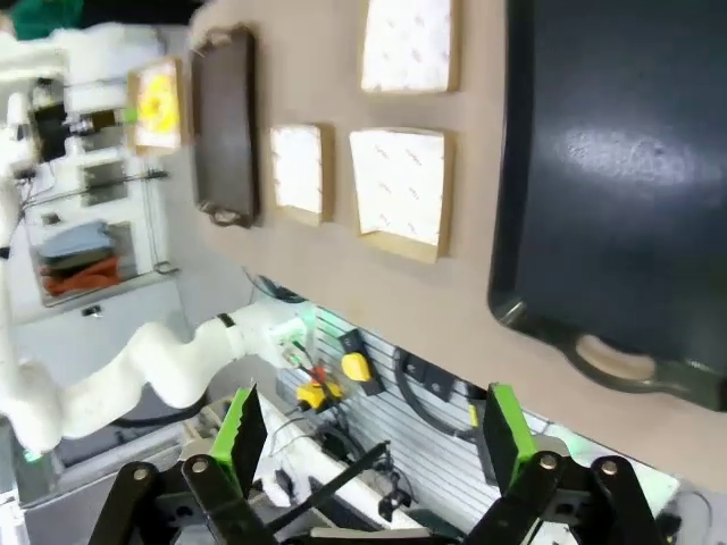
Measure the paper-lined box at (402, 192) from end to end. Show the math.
Real size ≈ 14.7 cm
Edges: (402, 130), (402, 254)
Size in pixels = 254 − 130 = 124 px
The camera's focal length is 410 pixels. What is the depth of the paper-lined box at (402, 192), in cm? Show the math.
Distance = focal length × real size ÷ size in pixels = 410 × 14.7 ÷ 124 = 48.6 cm
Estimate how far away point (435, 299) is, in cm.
49.3
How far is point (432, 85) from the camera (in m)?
0.41
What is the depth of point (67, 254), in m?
3.03
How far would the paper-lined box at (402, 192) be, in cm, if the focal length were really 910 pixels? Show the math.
Distance = focal length × real size ÷ size in pixels = 910 × 14.7 ÷ 124 = 107.9 cm
